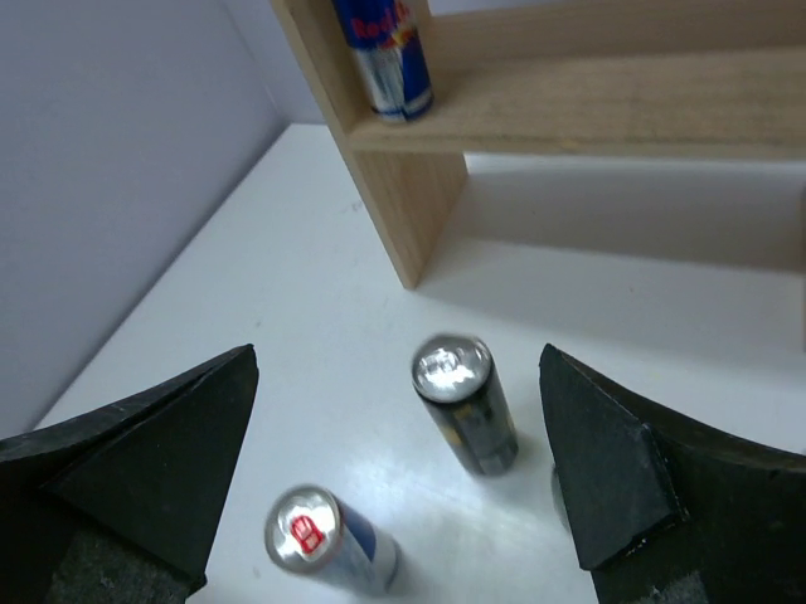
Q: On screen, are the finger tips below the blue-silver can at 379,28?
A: Yes.
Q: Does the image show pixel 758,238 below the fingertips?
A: No.
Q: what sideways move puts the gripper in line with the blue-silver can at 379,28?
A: It's 0.8 inches left.
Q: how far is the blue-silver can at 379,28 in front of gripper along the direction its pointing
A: The blue-silver can at 379,28 is 10.8 inches ahead.
